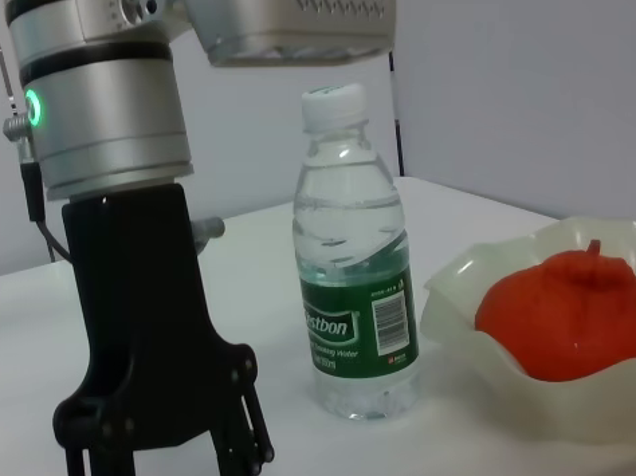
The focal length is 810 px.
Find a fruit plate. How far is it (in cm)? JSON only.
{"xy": [470, 295], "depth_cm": 48.9}
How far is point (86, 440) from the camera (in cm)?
27.1
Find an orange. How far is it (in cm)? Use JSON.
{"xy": [558, 318], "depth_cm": 42.2}
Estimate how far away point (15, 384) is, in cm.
57.6
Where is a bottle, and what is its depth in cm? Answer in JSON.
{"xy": [357, 299], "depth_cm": 41.4}
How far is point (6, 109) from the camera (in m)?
0.788
